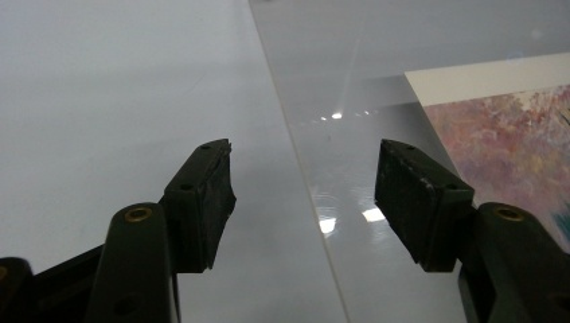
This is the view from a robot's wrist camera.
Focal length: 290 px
Compute the depth of the spot at pixel x=563, y=141 in camera coordinates.
(a) 14 centimeters
(b) 27 centimeters
Answer:
a
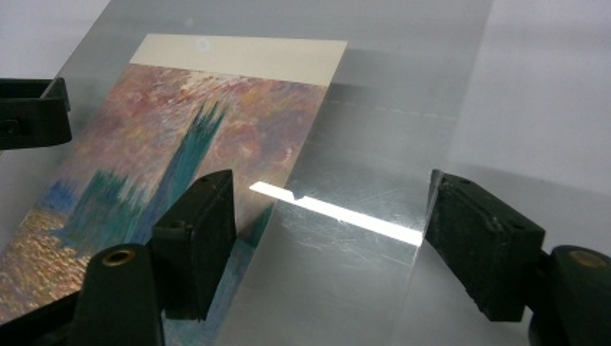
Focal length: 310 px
Compute the depth of the spot at pixel x=49, y=74 in camera coordinates.
(a) 8 centimeters
(b) 28 centimeters
(c) 15 centimeters
(d) 53 centimeters
Answer:
b
